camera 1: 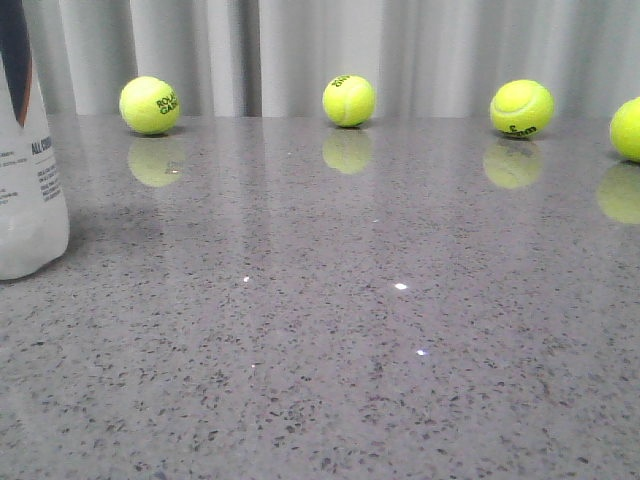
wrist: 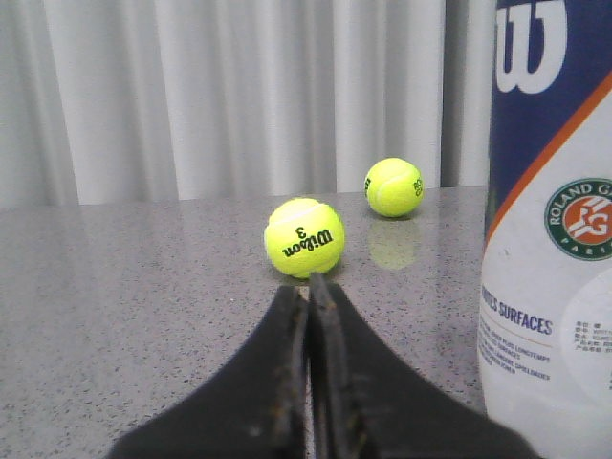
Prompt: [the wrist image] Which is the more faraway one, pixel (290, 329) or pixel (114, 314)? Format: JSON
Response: {"result": "pixel (114, 314)"}

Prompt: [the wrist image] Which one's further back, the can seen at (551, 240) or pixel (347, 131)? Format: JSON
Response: {"result": "pixel (347, 131)"}

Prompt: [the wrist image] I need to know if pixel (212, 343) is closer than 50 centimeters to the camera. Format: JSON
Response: {"result": true}

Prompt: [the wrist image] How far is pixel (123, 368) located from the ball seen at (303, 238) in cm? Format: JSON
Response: {"result_cm": 15.4}

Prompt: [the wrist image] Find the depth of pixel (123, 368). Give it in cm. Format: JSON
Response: {"result_cm": 29.0}

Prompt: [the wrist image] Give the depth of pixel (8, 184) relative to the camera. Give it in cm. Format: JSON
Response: {"result_cm": 66.9}

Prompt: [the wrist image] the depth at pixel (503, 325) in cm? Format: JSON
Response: {"result_cm": 19.6}

